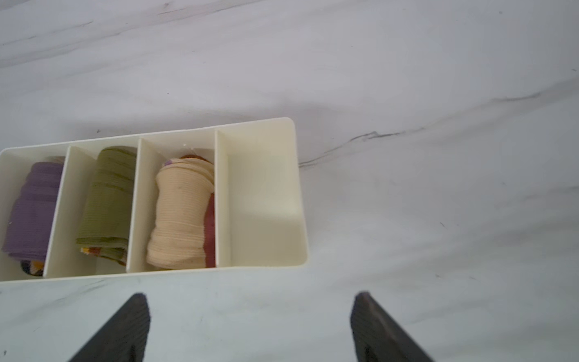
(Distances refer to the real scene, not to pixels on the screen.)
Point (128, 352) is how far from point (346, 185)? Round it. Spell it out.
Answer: Twenty-five centimetres.
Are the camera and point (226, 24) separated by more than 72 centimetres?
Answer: No.
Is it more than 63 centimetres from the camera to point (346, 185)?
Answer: No.
